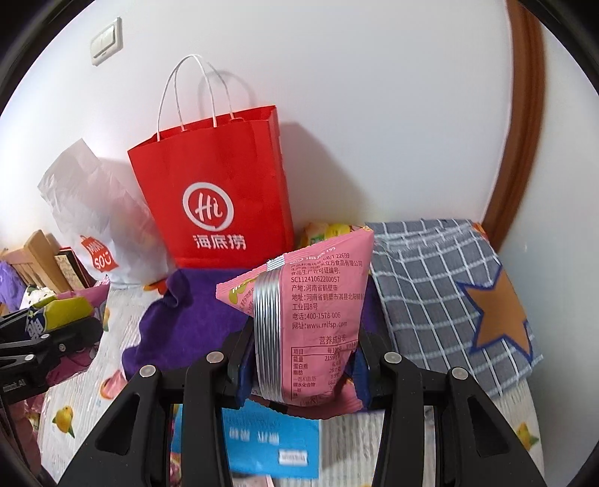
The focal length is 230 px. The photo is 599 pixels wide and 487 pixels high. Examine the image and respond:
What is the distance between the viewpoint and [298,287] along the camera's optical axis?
0.279ft

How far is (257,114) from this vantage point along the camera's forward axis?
0.300 metres

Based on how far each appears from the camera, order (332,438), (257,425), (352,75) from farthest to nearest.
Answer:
(352,75)
(332,438)
(257,425)

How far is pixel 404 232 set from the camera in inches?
15.20

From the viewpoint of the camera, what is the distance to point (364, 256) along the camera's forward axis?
0.093 metres

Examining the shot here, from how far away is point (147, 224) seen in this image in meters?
0.366

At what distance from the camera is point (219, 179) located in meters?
0.278

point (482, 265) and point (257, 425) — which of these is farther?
point (482, 265)

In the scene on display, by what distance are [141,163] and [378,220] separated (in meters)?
0.439

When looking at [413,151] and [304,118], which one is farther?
[413,151]

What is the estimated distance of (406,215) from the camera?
17.34 inches

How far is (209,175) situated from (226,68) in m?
0.186

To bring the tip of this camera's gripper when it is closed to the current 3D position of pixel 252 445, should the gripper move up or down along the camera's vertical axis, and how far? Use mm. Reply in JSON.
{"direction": "down", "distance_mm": 142}

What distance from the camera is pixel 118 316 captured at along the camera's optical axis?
336 mm

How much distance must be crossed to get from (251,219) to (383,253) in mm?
209

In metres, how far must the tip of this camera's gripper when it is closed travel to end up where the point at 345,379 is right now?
0.047

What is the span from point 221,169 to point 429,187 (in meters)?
0.376

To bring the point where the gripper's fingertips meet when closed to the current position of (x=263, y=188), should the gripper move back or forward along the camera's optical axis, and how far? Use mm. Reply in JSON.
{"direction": "forward", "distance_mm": 156}

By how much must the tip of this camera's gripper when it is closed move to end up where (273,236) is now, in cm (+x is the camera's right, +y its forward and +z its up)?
(-4.7, 20.9, 6.4)

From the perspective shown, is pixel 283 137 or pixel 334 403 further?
pixel 283 137

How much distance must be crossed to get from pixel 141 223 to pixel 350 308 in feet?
1.405

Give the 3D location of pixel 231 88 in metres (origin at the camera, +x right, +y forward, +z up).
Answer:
(-0.116, 0.280, 0.263)

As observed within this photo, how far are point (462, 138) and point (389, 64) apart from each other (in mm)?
194

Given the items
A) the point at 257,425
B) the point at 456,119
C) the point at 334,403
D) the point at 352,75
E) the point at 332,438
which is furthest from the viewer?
the point at 456,119

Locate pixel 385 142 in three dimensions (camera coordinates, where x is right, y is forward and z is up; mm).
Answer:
(138, 343, 192)

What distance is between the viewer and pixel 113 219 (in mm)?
294

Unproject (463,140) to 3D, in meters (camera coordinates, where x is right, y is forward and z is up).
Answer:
(0.299, 0.319, 0.216)
